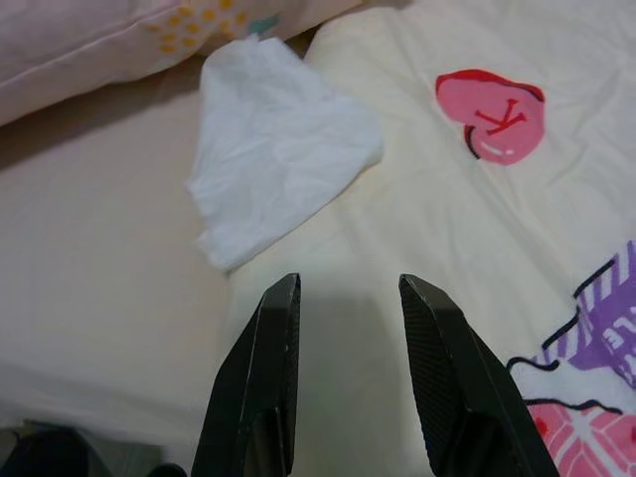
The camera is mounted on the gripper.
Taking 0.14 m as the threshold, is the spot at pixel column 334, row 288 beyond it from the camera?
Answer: yes
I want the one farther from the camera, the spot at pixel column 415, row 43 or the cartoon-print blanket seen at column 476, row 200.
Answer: the spot at pixel column 415, row 43
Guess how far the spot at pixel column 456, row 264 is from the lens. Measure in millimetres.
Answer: approximately 196 mm
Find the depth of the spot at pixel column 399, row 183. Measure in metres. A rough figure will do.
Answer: approximately 0.21 m
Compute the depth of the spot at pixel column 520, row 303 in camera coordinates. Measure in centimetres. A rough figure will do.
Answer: approximately 19 cm
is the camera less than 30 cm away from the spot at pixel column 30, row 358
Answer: yes
